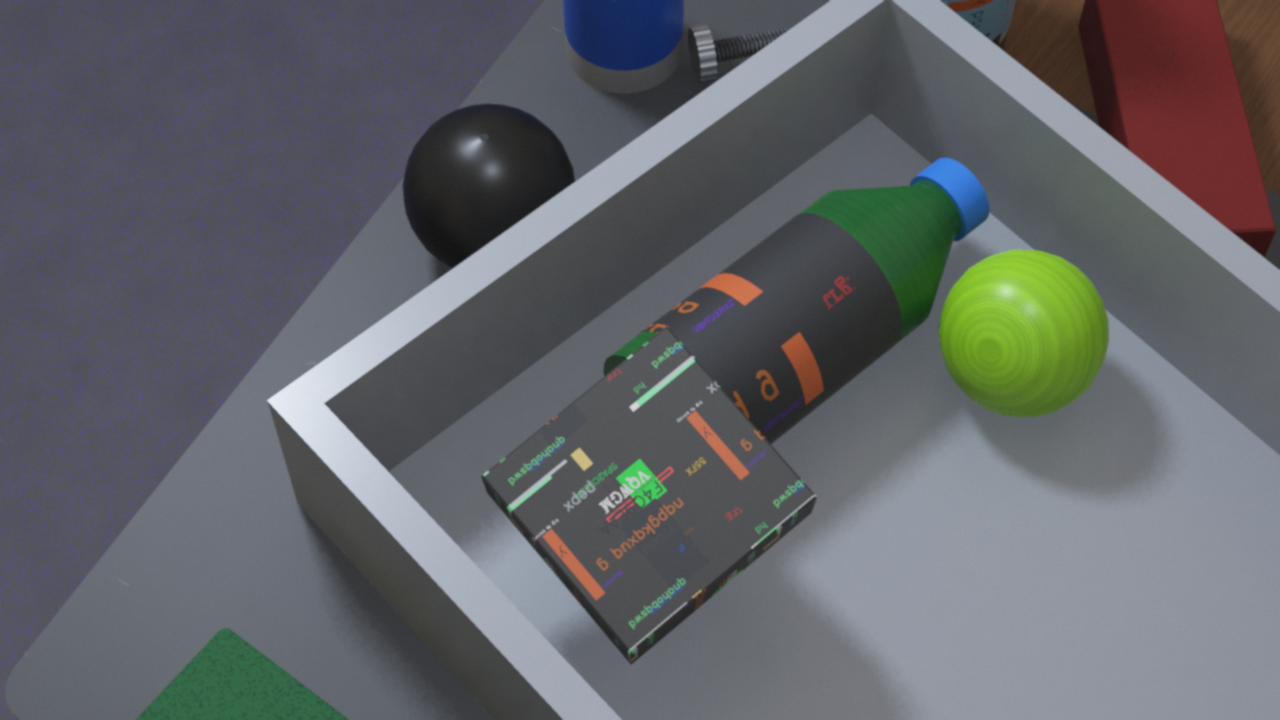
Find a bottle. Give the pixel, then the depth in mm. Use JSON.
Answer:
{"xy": [824, 294], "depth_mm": 768}

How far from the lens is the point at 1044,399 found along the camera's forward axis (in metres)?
0.774

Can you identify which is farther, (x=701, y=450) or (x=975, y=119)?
(x=975, y=119)

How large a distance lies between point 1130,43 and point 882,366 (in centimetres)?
17.4

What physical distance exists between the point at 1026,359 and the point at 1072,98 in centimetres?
17.5

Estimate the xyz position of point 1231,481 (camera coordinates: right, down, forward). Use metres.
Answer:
(0.220, 0.045, 0.796)

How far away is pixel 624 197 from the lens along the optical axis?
783mm

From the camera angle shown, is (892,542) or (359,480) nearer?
(359,480)

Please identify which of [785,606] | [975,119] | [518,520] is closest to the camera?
[518,520]

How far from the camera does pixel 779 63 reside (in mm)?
808

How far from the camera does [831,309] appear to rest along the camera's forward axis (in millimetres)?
768

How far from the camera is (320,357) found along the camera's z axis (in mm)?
827

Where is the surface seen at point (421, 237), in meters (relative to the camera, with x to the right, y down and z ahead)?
(-0.083, -0.047, 0.817)

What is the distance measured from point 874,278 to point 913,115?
113 millimetres

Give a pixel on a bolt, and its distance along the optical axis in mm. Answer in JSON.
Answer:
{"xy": [723, 49], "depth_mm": 888}

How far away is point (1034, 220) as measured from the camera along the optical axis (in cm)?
83.8

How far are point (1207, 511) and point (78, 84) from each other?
147.6 cm

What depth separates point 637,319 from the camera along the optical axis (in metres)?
0.833

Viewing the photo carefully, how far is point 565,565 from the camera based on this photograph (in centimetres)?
70.0
